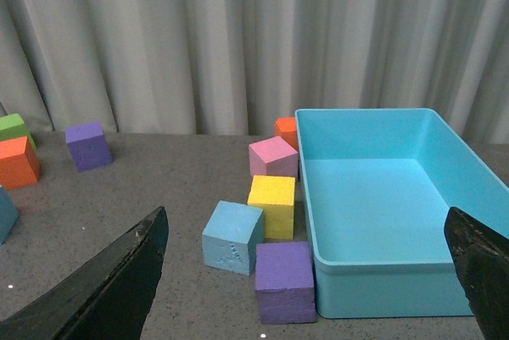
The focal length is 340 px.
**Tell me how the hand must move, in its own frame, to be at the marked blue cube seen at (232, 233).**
Left 5.5 centimetres; down 22.4 centimetres; forward 21.3 centimetres

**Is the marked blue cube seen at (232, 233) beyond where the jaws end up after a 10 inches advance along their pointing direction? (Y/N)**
N

